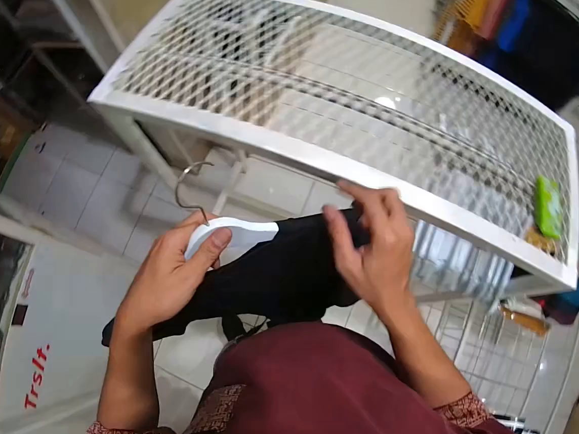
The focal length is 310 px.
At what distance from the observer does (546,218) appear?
0.378 m

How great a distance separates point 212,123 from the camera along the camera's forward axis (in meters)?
0.458

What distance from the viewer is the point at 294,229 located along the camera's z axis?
0.415 metres

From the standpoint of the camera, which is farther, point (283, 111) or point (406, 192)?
point (283, 111)

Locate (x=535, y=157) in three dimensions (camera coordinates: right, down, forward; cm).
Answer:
(47.5, -12.3, 45.7)

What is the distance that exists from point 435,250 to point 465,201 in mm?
231

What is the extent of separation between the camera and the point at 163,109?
46.5 cm

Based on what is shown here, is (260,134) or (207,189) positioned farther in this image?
(207,189)

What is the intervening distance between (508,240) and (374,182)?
0.245 metres

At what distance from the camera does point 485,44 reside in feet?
3.951

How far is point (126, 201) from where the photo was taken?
5.147ft

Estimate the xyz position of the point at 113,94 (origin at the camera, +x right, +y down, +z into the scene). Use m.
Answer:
(-0.321, -0.232, 0.478)

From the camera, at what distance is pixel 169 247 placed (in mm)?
294

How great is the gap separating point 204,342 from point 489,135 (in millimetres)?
1372

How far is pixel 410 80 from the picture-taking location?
49.81 inches

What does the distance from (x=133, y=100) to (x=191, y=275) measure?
14.49 inches

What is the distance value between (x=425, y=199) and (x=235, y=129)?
0.976ft

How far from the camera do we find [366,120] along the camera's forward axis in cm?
47.4

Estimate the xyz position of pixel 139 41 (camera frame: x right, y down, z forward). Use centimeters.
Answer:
(-30.8, -37.4, 52.2)

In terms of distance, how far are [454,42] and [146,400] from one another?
195.9cm
